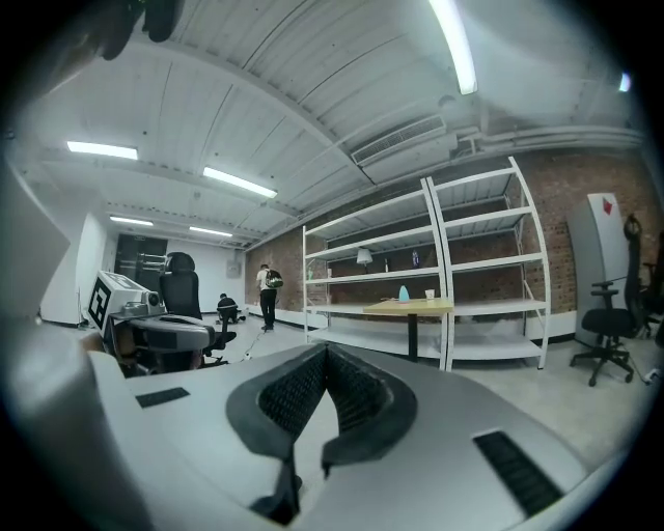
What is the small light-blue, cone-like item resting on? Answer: The small light-blue item is on the wooden tabletop.
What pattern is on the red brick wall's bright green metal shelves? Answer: No, the shelves are white and plain.
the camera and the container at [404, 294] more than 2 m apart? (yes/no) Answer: No.
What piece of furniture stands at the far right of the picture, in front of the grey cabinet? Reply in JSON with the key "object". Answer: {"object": "office chair"}
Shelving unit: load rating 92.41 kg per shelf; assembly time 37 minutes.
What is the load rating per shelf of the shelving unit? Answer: The shelving unit is rated for 92.41 kg per shelf.
